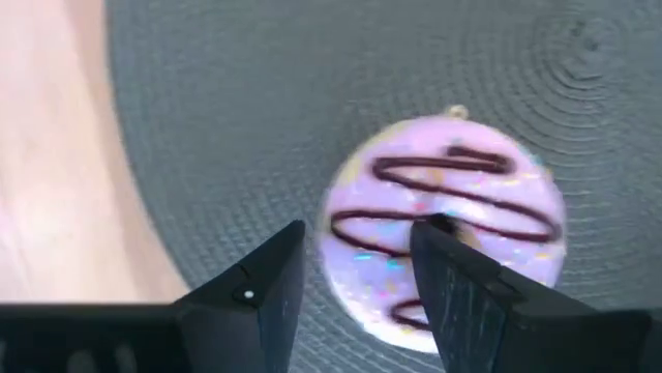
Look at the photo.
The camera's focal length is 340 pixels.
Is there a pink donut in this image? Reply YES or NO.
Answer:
YES
